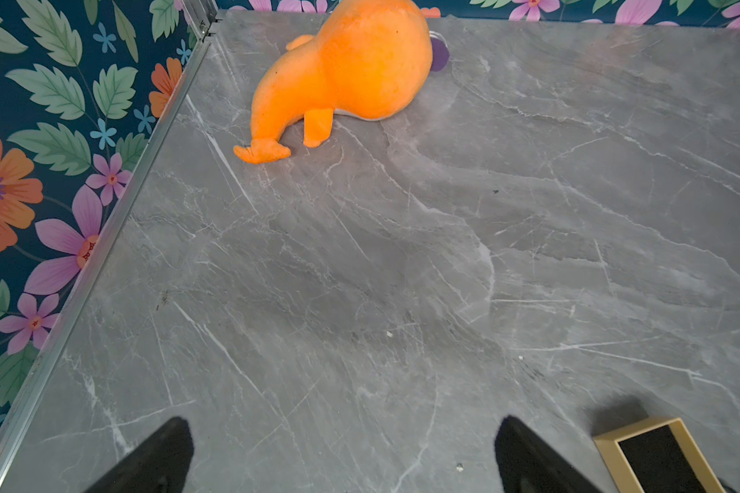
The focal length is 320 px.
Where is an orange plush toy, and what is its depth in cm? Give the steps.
Location: (355, 70)
Endpoints: (242, 159), (422, 14)
Span in the image = sqrt((422 - 242)^2 + (159 - 14)^2) = 231 px
Actual span ≈ 22.5 cm
Depth = focal length * actual span / span in the image = 320 * 22.5 / 231 = 31.2 cm
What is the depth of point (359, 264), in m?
0.301
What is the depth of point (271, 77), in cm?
32.8
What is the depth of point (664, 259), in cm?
27.7
